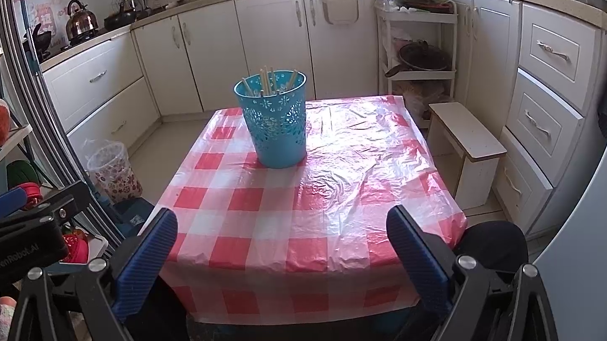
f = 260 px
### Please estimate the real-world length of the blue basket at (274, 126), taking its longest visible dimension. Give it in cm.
20.0 cm

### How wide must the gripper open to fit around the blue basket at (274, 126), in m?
0.114 m

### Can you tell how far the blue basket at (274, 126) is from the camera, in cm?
44.4 cm

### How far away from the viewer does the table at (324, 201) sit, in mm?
407 mm

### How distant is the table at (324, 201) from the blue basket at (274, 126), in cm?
15.3 cm

